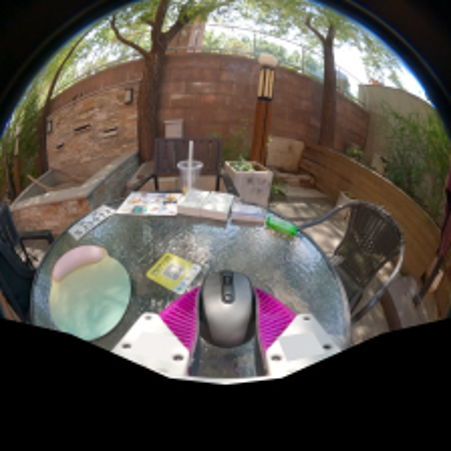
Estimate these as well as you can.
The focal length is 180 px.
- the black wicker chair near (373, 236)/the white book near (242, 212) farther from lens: black wicker chair
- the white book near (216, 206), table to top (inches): 1
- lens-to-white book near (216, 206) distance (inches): 20
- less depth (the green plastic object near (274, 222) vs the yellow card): yellow card
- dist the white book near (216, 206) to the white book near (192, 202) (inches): 3
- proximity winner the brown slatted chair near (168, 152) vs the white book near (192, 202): white book
